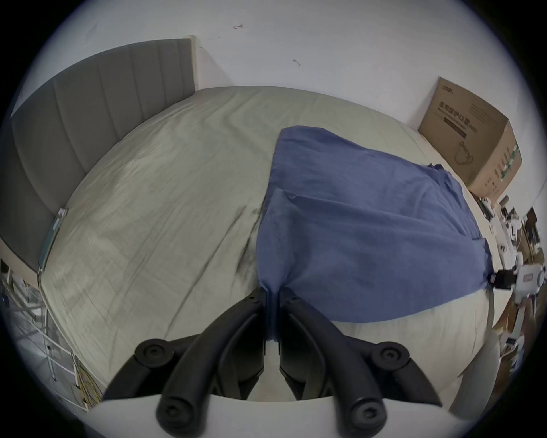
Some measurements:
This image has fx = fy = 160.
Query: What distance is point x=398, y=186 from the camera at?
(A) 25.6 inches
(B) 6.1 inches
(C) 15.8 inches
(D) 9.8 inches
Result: (D) 9.8 inches
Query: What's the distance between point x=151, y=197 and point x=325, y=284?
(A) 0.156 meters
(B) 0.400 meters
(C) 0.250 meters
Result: (C) 0.250 meters
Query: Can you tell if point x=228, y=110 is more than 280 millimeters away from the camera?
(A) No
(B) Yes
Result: (B) Yes
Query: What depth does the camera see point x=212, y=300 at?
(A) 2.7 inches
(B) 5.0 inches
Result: (B) 5.0 inches
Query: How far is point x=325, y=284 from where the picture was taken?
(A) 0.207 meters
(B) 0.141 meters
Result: (B) 0.141 meters
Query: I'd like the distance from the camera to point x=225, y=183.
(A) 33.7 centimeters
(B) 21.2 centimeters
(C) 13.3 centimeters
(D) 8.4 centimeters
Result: (B) 21.2 centimeters
